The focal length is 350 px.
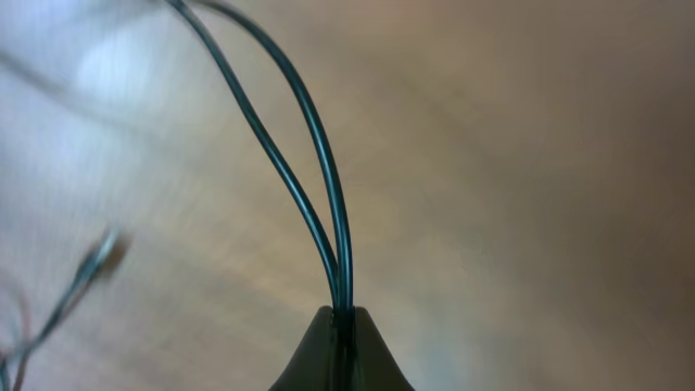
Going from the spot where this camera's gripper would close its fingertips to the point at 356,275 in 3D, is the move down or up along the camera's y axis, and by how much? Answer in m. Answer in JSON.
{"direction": "down", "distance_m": 0.023}

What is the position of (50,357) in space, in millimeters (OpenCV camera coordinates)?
(-179, 100, 213)

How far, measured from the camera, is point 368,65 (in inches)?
10.68

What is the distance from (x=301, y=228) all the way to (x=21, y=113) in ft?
0.638

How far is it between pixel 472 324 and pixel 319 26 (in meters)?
0.254

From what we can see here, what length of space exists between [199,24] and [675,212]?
0.426m

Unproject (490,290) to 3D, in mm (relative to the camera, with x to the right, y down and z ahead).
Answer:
(113, 74, 270)

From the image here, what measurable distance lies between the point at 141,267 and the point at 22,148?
107 millimetres

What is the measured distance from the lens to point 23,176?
221 mm

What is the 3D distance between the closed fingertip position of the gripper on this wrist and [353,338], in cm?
2.2

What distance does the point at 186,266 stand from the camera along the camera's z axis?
0.764ft

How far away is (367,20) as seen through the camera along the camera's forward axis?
0.275 metres

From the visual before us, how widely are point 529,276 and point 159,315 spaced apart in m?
0.272

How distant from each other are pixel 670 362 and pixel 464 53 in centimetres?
31.0

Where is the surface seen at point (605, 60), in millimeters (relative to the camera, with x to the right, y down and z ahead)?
(235, -121, 313)

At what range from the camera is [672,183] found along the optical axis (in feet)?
1.027

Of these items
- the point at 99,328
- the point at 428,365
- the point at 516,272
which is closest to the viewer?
the point at 99,328

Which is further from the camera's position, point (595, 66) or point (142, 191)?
point (595, 66)

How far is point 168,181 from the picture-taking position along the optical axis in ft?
0.775

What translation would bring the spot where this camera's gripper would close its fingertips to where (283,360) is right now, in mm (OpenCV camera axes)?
(-40, 77, 143)

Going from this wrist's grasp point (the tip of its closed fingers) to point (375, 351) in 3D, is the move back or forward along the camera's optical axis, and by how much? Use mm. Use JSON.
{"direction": "back", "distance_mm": 27}

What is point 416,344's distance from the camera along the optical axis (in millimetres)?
255

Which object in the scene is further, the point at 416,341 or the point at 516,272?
the point at 516,272

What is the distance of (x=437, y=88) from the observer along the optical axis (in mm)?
280

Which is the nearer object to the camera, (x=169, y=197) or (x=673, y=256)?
(x=169, y=197)

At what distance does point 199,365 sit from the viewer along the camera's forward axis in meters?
0.228

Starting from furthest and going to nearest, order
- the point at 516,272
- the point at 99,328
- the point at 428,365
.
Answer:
the point at 516,272 > the point at 428,365 > the point at 99,328
